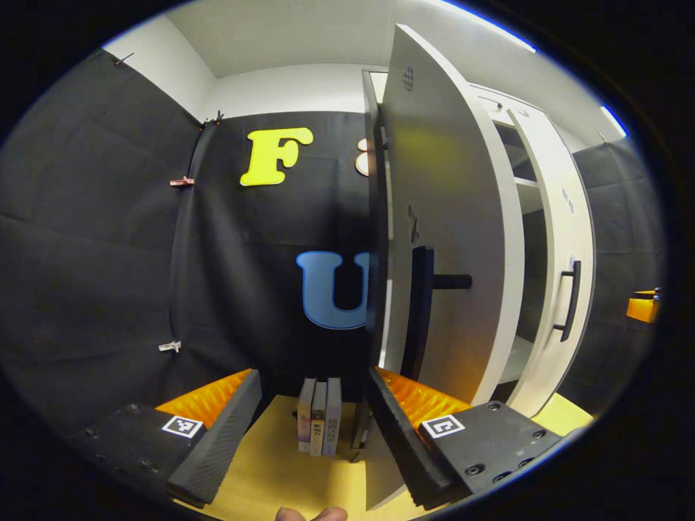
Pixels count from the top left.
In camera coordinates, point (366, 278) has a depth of 87.0 cm.
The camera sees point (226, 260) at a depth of 80.7 cm.
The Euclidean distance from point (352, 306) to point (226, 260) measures 53.3 cm.
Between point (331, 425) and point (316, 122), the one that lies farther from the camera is point (316, 122).
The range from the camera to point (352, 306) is 86.5 cm.
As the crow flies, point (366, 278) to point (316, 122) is 82.5 cm.
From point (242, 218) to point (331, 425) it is 86.2 cm.
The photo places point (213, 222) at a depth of 79.4 cm.
